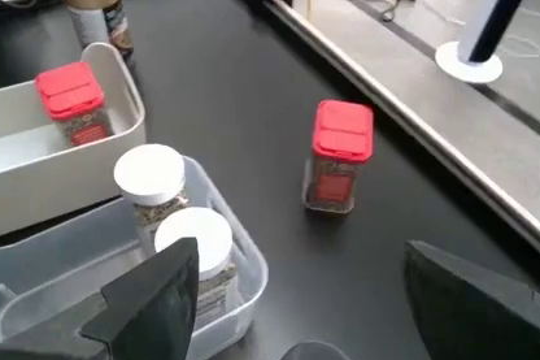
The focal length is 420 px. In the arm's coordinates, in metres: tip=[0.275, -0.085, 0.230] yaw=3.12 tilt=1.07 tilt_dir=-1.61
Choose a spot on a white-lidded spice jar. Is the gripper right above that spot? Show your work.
White-lidded spice jar: at (199, 222)
Where the gripper would land: below the image
Error right in the image ≈ -0.047 m
Error up in the image ≈ 0.093 m
Image right, in the arm's axes = (cos(yaw), sin(yaw)) = (cos(3.12), sin(3.12)) = (-1.000, 0.022)
Image up, in the arm's axes = (-sin(yaw), cos(yaw)) = (-0.022, -1.000)
Move = error right × image right + error up × image up = -0.047 × (-1.000, 0.022) + 0.093 × (-0.022, -1.000) = (0.045, -0.094) m
Target = tip + move = (0.275, -0.085) + (0.045, -0.094) = (0.320, -0.179) m
Distance to move = √(0.045² + (-0.094)²) = 0.104 m
Lined up (within 0.02 m)? 0.104 ≥ 0.02, so no
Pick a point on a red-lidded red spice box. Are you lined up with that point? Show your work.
Red-lidded red spice box: at (343, 131)
Where the gripper would land: below the image
Error right in the image ≈ 0.059 m
Error up in the image ≈ 0.204 m
Image right, in the arm's axes = (cos(yaw), sin(yaw)) = (cos(3.12), sin(3.12)) = (-1.000, 0.022)
Image up, in the arm's axes = (-sin(yaw), cos(yaw)) = (-0.022, -1.000)
Move = error right × image right + error up × image up = 0.059 × (-1.000, 0.022) + 0.204 × (-0.022, -1.000) = (-0.063, -0.203) m
Target = tip + move = (0.275, -0.085) + (-0.063, -0.203) = (0.212, -0.288) m
Distance to move = √((-0.063)² + (-0.203)²) = 0.213 m
Lined up (within 0.02 m)? 0.213 ≥ 0.02, so no
